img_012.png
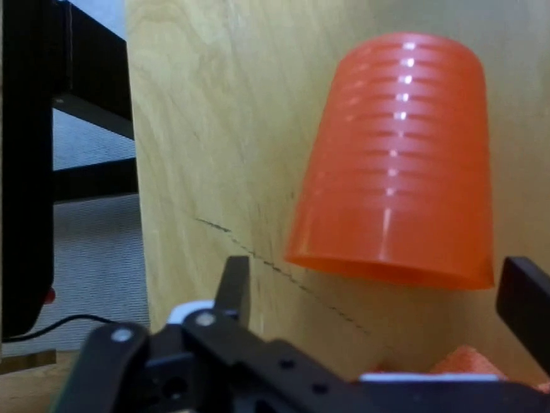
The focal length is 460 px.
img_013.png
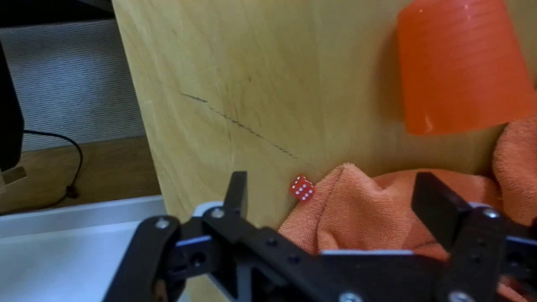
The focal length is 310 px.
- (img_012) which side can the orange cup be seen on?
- right
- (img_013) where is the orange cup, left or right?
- right
